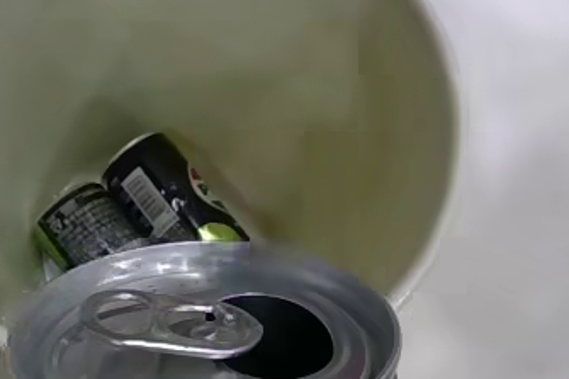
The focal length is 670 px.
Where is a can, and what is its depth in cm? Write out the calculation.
Position in the image: (153, 182)
Edges: (141, 229), (202, 180)
Span in the image = sqrt((202 - 141)^2 + (229 - 180)^2) = 78 px
Physical span: about 4.8 cm
Distance from the camera = focal length * physical span / span in the image = 670 * 4.8 / 78 = 41.2 cm
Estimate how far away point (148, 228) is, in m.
0.404
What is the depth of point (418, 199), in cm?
25.6
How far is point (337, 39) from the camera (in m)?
0.301
